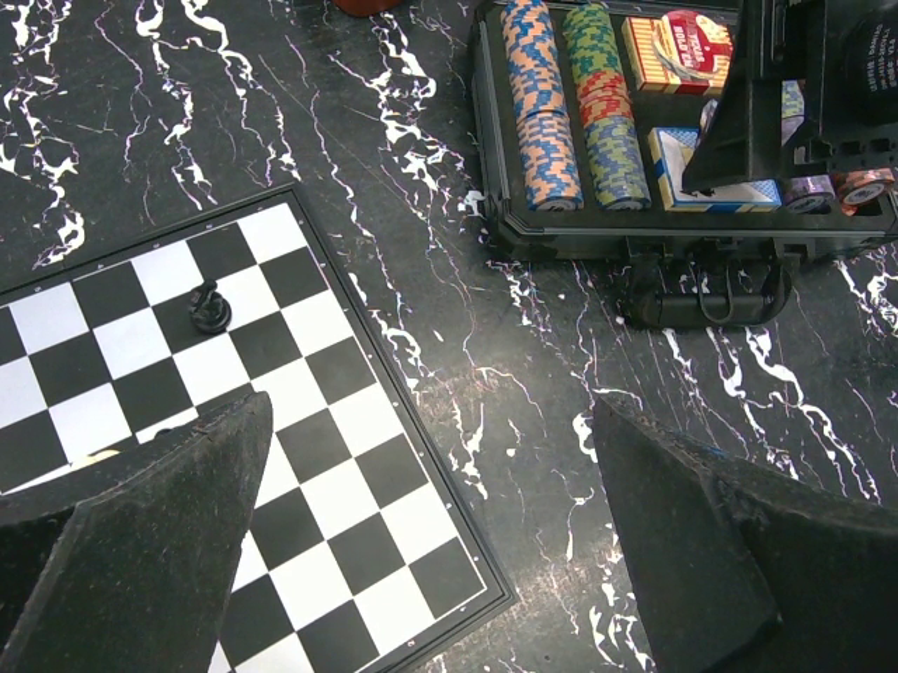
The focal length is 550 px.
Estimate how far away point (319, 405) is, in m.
0.343
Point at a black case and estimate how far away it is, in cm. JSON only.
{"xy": [650, 239], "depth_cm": 38.9}
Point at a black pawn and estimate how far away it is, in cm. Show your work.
Position in the image: (211, 309)
Endpoints: (196, 289), (222, 332)
Size in the image = sqrt((222 - 196)^2 + (332 - 289)^2) = 50 px
Real size: about 3.2 cm
Distance from the camera = focal length * real size / size in the image = 550 * 3.2 / 50 = 35.2 cm
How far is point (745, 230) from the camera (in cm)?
40.2
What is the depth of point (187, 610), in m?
0.099
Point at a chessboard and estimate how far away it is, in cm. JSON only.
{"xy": [366, 571], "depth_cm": 32.0}
